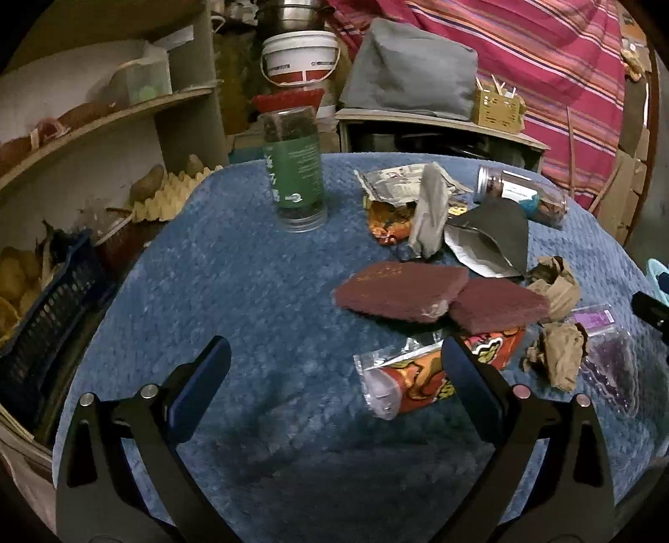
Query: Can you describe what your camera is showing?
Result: A cluttered room with a blue-covered round table holding reddish-brown slabs, jars, crumpled paper and food packaging, with shelves and a pink striped cloth behind it.
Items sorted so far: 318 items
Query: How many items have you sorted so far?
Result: I have sorted 318 items so far.
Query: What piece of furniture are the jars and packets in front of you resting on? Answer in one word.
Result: Table
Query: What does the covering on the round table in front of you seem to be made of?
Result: It seems to be made of soft, textured fabric.
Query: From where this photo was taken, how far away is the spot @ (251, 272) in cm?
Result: 22.5 centimetres
